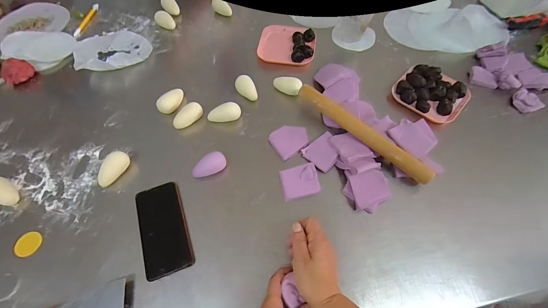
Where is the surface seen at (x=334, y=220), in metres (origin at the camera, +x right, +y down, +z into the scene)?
(0.108, 0.119, 0.468)

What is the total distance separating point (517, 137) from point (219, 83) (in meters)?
0.68

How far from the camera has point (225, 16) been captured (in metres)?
0.80

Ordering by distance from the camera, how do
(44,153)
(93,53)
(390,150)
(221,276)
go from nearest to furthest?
(221,276) → (390,150) → (44,153) → (93,53)

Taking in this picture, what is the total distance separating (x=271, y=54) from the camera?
68.1 centimetres

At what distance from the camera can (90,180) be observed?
51.0cm

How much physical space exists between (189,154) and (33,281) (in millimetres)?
317

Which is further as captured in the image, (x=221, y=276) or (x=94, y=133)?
(x=94, y=133)

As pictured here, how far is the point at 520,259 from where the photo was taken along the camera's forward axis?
0.45 metres

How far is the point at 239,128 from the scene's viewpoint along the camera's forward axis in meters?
0.58

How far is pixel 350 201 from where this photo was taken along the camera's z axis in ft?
1.58

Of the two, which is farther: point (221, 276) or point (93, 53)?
point (93, 53)

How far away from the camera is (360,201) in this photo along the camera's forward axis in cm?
46.7

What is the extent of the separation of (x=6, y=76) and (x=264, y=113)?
24.98 inches

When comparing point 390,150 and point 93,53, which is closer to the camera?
point 390,150

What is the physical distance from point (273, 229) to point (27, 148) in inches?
21.31

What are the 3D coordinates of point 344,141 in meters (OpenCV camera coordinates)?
(0.140, -0.025, 0.522)

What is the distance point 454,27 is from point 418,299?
75.0cm

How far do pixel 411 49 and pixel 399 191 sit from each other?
17.35 inches

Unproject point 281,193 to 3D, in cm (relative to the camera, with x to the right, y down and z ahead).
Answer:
(1.4, 7.4, 48.8)

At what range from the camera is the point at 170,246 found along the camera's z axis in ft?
1.43

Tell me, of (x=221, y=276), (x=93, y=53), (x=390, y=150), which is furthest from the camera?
(x=93, y=53)

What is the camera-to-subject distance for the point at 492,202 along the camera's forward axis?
51.2 cm
